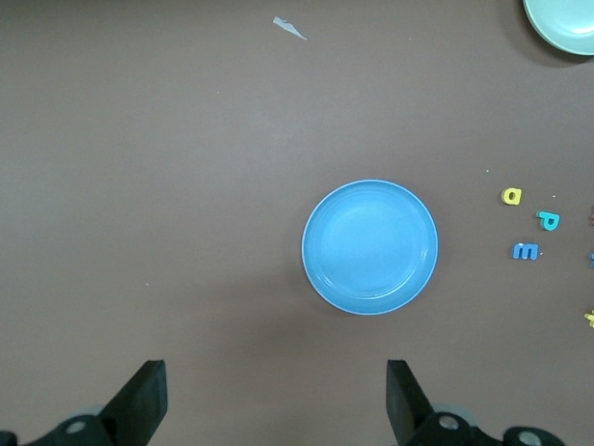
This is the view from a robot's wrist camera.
Relative to the camera, the spot at 102,22 sits at a depth of 52.9 cm.
Looking through the camera, the spot at 29,433 is about 58.3 cm away.
In this image, the depth of the spot at 438,207 is roughly 55.5 cm.
The spot at 248,186 lies at roughly 55.1 cm from the camera.
The actual distance between the spot at 102,22 and the spot at 29,433 is close to 63.2 cm.
The spot at 570,313 and the spot at 232,344 are 52.5 cm apart.
